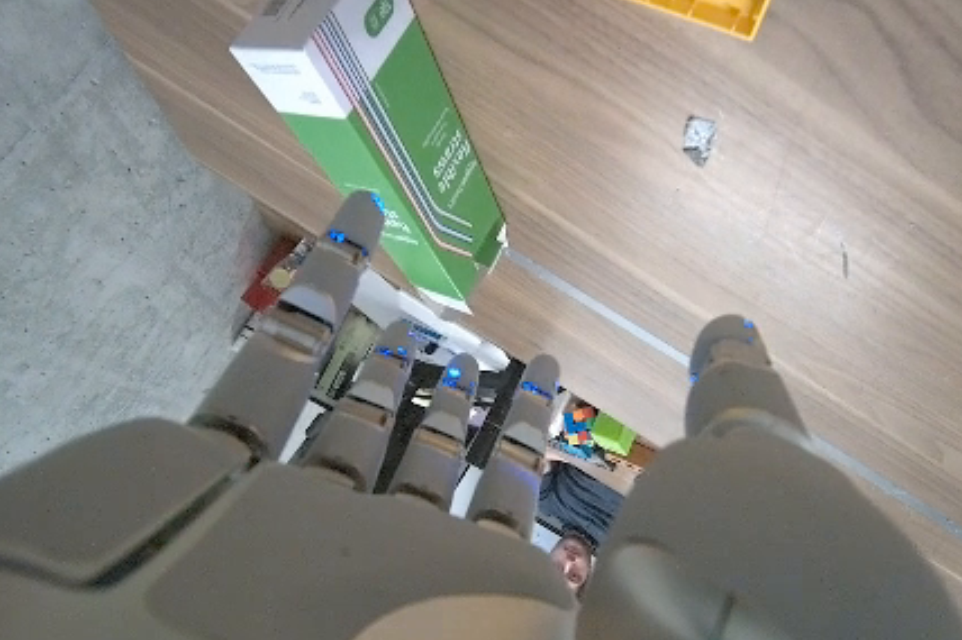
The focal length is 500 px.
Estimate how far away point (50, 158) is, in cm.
48.6
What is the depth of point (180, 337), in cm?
86.5
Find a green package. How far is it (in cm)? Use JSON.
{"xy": [367, 99], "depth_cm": 26.4}
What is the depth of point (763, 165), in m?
0.251
